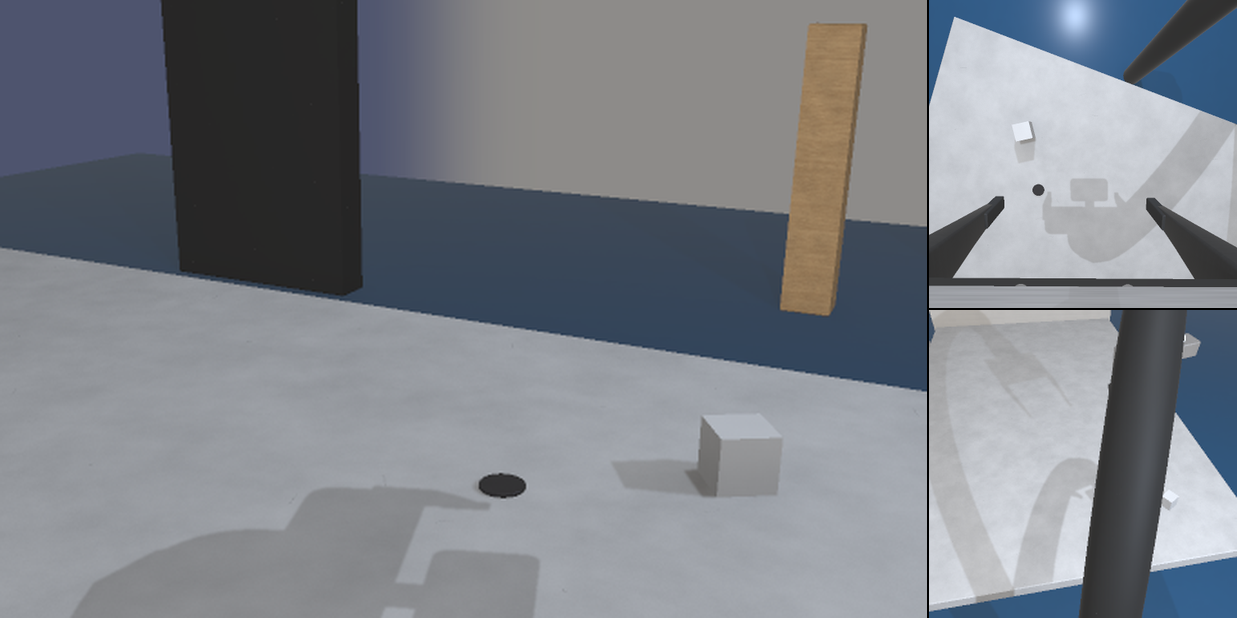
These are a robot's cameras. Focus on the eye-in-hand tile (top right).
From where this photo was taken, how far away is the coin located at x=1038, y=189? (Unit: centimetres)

Depth: 40.5 cm.

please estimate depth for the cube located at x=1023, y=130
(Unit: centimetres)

I'd say 36.3 cm.

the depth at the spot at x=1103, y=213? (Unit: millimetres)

420 mm.

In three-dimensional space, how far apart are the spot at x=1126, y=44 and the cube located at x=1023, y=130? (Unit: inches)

Straight line: 37.2 in.

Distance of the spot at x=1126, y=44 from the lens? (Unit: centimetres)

Its depth is about 107.5 cm.

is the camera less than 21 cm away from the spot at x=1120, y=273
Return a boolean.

False

